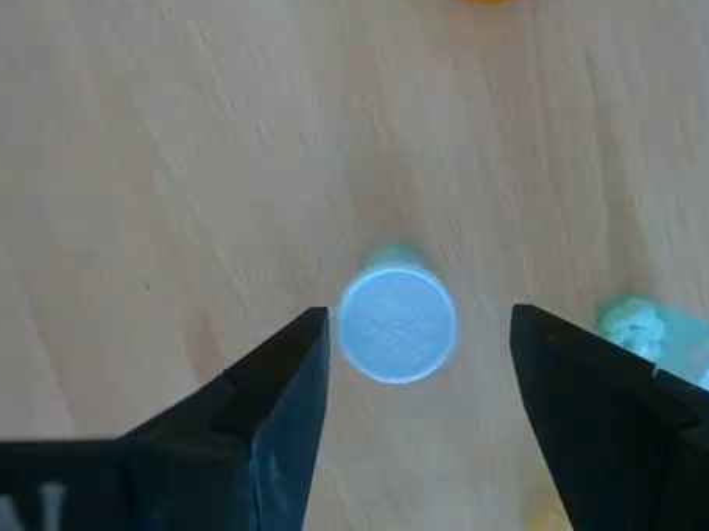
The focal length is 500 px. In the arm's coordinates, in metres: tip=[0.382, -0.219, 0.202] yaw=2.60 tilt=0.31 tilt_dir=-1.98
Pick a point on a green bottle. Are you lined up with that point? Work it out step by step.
Green bottle: pixel (398, 321)
Spot straight below the gripper: (417, 330)
Gap right in the image ~ -0.005 m
Gap up in the image ~ 0.002 m
Image right, in the arm's axes = (cos(yaw), sin(yaw)) = (cos(2.60), sin(2.60)) = (-0.857, 0.516)
Image up, in the arm's axes = (-sin(yaw), cos(yaw)) = (-0.516, -0.857)
Move = gap right * image right + gap up * image up = -0.005 * (-0.857, 0.516) + 0.002 * (-0.516, -0.857) = (0.003, -0.004) m
Goal = tip + move = (0.382, -0.219) + (0.003, -0.004) = (0.385, -0.223) m
Distance to move = sqrt(0.003**2 + (-0.004)**2) = 0.005 m
Lined up (within 0.02 m)? 0.005 < 0.02, so yes
